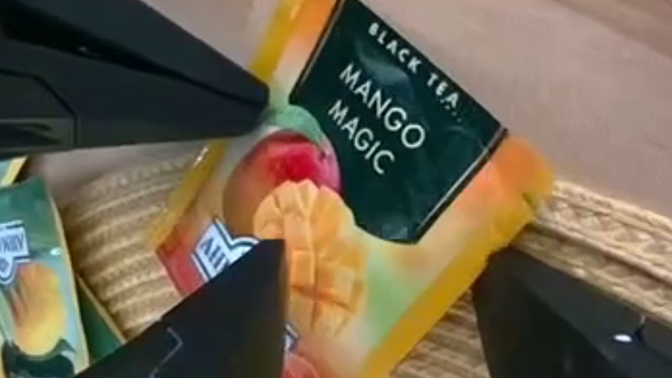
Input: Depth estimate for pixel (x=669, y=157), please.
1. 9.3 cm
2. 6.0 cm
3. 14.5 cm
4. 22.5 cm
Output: 1
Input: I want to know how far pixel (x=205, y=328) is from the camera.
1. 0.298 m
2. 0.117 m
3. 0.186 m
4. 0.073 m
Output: 4
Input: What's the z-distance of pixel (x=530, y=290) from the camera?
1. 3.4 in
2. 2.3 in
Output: 1
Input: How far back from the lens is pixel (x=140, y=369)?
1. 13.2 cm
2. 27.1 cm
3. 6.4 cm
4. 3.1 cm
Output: 3
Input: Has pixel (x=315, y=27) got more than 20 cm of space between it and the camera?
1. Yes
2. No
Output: 2
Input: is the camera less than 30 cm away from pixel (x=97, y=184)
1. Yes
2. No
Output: 1
